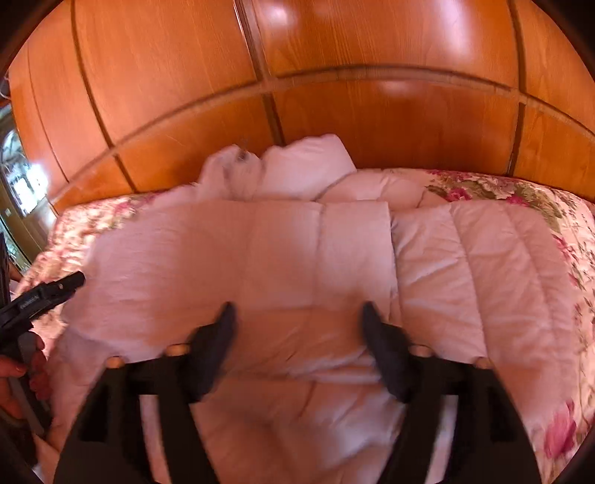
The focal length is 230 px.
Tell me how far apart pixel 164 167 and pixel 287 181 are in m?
0.320

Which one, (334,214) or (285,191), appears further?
(285,191)

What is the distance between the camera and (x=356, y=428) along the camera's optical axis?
7.8cm

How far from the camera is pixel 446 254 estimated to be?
13.5 centimetres

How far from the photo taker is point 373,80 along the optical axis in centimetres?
22.6

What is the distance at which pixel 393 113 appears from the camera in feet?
0.825

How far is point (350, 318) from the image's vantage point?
0.120 metres

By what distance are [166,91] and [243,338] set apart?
39.1 centimetres

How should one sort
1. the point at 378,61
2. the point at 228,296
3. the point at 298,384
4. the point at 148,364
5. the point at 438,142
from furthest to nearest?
the point at 438,142 → the point at 378,61 → the point at 228,296 → the point at 298,384 → the point at 148,364

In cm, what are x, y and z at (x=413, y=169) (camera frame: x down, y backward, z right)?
(-10.7, -26.9, 15.7)

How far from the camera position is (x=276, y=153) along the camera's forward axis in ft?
0.759

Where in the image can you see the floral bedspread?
(580, 251)

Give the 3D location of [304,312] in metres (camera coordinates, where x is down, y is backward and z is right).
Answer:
(0.036, -0.129, 0.005)

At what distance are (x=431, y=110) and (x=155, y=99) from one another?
435mm

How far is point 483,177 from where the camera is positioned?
0.743ft

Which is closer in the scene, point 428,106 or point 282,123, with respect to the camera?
point 428,106

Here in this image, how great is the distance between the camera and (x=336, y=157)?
224mm

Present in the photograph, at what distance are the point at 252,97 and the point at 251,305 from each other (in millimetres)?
287
